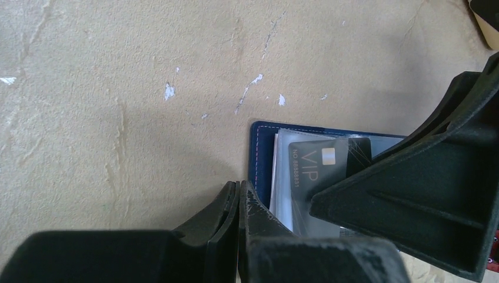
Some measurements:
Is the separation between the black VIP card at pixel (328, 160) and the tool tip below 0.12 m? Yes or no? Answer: yes
